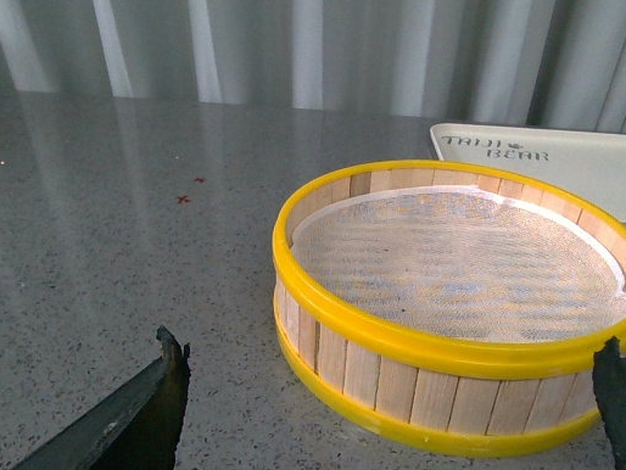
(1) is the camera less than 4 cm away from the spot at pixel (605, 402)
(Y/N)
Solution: N
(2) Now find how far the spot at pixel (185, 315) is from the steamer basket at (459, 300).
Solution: 17 cm
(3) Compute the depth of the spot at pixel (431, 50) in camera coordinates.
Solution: 69 cm
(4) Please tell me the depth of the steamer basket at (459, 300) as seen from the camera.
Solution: 29 cm
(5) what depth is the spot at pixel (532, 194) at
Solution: 35 cm
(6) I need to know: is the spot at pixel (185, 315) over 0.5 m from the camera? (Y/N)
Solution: N
